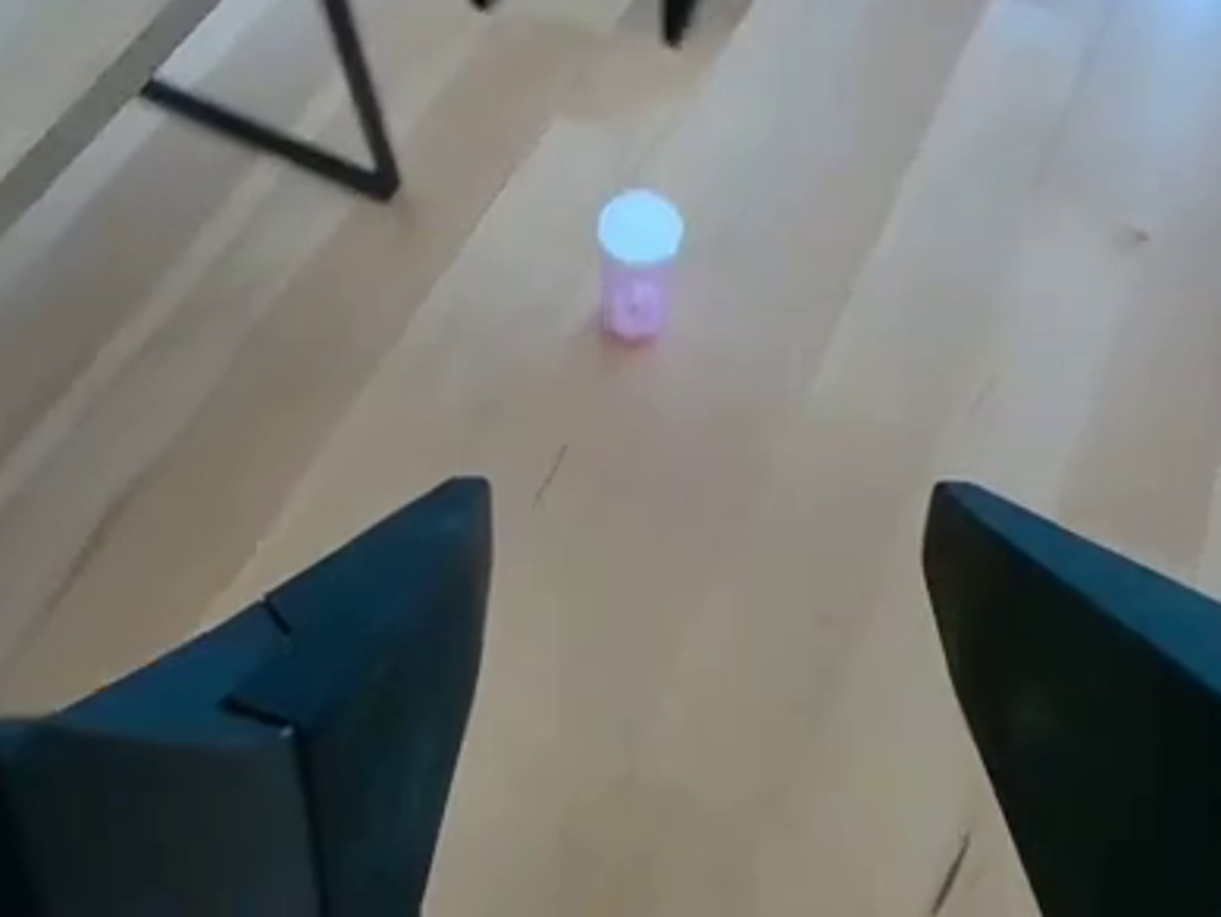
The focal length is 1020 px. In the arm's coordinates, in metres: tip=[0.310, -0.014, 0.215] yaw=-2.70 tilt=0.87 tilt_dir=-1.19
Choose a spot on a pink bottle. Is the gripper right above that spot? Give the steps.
Pink bottle: at (640, 217)
Going straight down, the gripper lands at: (609, 796)
Gap right in the picture ≈ 0.007 m
Gap up in the picture ≈ 0.165 m
Picture right, in the arm's axes = (cos(yaw), sin(yaw)) = (cos(-2.70), sin(-2.70)) = (-0.904, -0.427)
Picture up, in the arm's axes = (-sin(yaw), cos(yaw)) = (0.427, -0.904)
Move = gap right × picture right + gap up × picture up = 0.007 × (-0.904, -0.427) + 0.165 × (0.427, -0.904) = (0.064, -0.152) m
Target = tip + move = (0.310, -0.014) + (0.064, -0.152) = (0.374, -0.166) m
Distance to move = √(0.064² + (-0.152)²) = 0.165 m
Lined up (within 0.02 m)? 0.165 ≥ 0.02, so no
